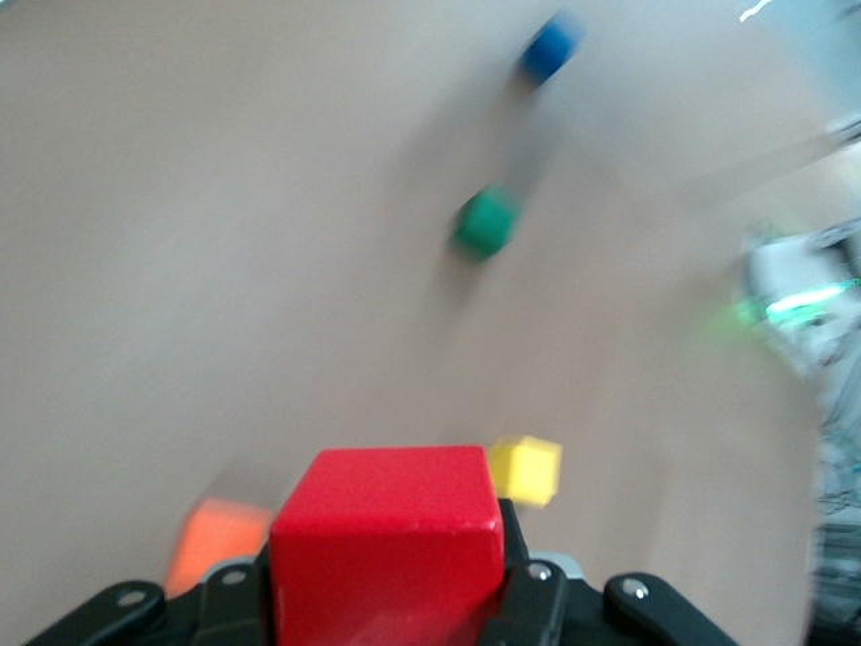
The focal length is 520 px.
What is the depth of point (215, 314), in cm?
44.8
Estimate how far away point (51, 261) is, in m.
0.40
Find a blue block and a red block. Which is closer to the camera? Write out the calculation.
Blue block: at (554, 43), depth ≈ 68.6 cm
Red block: at (386, 551), depth ≈ 11.5 cm
Depths: 11.5 < 68.6
Closer: red block
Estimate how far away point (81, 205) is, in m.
0.42
